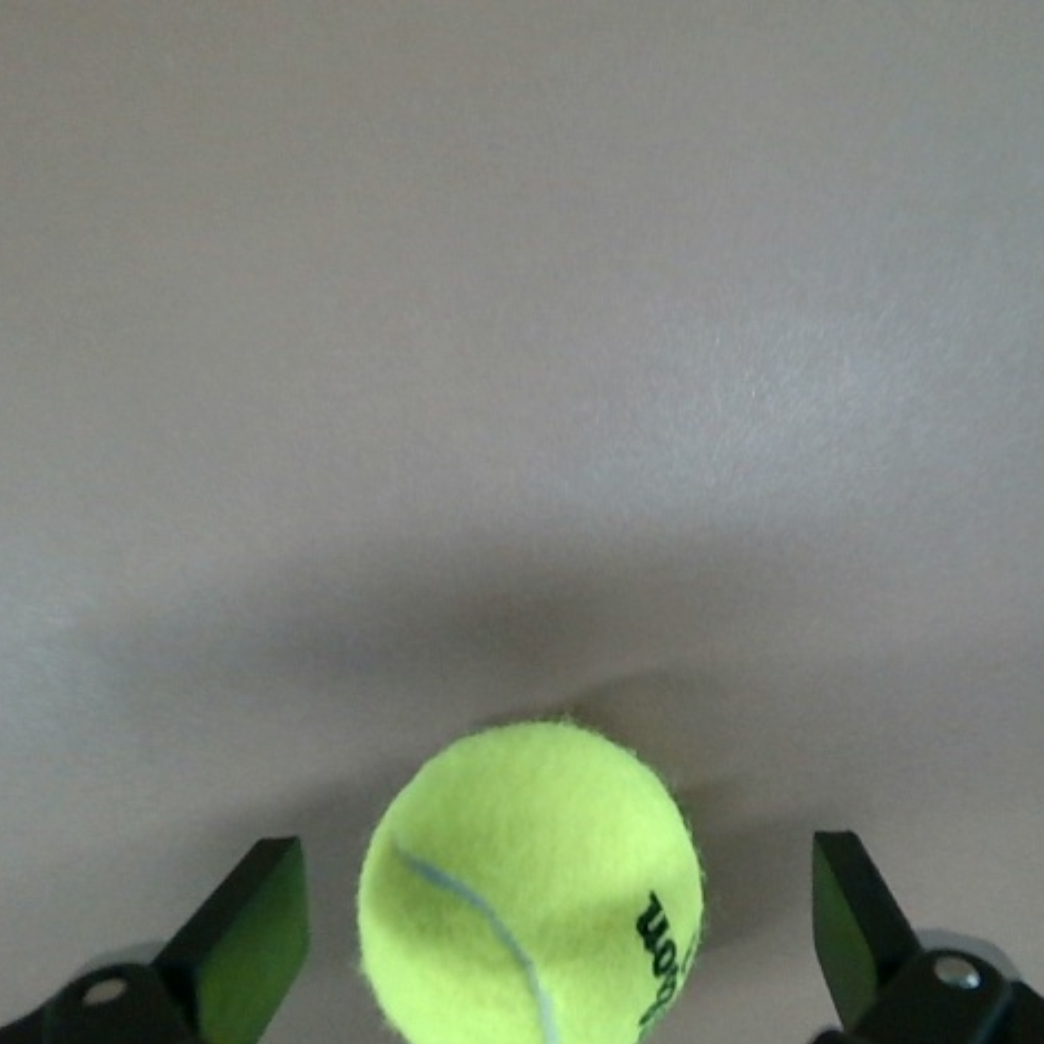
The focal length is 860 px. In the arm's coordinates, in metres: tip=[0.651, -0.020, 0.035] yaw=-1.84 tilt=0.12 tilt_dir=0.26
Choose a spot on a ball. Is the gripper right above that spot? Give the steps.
Ball: pixel (528, 895)
Spot straight below the gripper: (560, 851)
Error right in the image: about -0.004 m
Error up in the image: about -0.002 m
Image right, in the arm's axes = (cos(yaw), sin(yaw)) = (cos(-1.84), sin(-1.84)) = (-0.266, -0.964)
Image up, in the arm's axes = (-sin(yaw), cos(yaw)) = (0.964, -0.266)
Move = error right * image right + error up * image up = -0.004 * (-0.266, -0.964) + (-0.002) * (0.964, -0.266) = (-0.001, 0.004) m
New position = tip + move = (0.651, -0.020) + (-0.001, 0.004) = (0.650, -0.016) m
Length of the move = sqrt((-0.001)^2 + 0.004^2) = 0.004 m
Lined up (within 0.02 m)? 0.004 < 0.02, so yes
